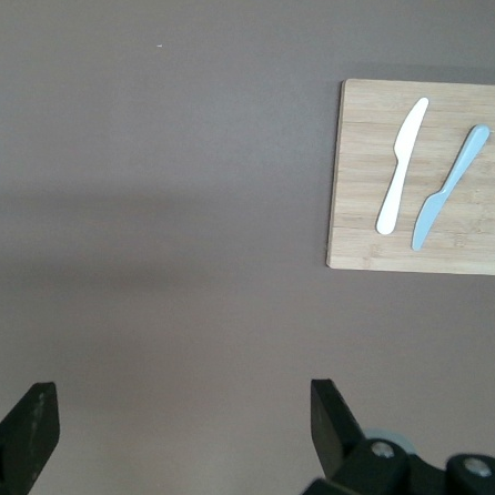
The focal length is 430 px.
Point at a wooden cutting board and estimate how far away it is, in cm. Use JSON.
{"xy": [353, 184], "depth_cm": 54.2}
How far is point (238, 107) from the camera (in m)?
0.54
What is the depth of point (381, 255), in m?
0.56
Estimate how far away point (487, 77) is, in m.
0.53
